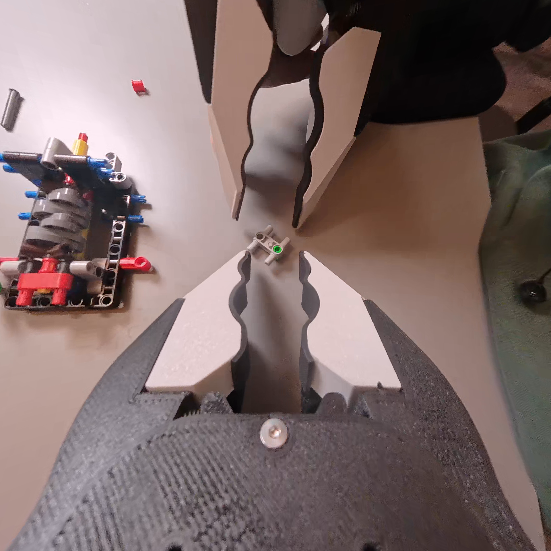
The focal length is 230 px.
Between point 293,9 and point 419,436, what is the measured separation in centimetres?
18.5

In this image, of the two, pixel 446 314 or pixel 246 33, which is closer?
pixel 246 33

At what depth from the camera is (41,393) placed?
0.13 metres

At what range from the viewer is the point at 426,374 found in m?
0.07

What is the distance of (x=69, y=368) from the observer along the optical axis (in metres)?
0.13

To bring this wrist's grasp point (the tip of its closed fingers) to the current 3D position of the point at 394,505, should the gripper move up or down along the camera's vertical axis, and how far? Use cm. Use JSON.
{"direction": "down", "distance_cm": 5.5}

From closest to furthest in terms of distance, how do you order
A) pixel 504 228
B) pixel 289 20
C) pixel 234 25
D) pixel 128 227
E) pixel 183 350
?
pixel 183 350, pixel 234 25, pixel 289 20, pixel 128 227, pixel 504 228

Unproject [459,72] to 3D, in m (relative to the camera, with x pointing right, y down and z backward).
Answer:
(0.174, -0.191, -0.218)

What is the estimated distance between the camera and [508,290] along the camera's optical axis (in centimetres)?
16.5

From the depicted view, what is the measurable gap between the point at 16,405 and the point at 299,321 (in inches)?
6.54

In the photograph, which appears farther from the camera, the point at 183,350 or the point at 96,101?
the point at 96,101

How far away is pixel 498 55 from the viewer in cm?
141.8

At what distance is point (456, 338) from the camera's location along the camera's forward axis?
0.558 ft

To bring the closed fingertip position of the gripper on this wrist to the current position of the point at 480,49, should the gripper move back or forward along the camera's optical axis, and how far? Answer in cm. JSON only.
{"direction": "forward", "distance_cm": 7.6}

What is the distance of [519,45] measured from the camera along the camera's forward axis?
0.22m

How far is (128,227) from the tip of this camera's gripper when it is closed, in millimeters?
100

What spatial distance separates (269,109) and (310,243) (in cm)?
12.9

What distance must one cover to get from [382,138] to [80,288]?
26.2cm

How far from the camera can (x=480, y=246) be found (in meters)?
0.19

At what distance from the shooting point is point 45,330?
13.7 cm

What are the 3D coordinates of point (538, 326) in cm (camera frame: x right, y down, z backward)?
(16.9, 3.2, -14.8)

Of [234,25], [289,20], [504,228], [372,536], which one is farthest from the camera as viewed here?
[504,228]

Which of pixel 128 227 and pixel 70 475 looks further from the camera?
pixel 128 227

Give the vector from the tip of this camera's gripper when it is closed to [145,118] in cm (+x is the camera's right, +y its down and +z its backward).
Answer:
(-10.4, -11.1, -3.2)

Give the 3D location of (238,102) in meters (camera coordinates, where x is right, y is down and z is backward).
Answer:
(-0.018, -0.085, -0.113)

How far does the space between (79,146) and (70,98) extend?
2.96 inches

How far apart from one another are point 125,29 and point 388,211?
11.03 inches
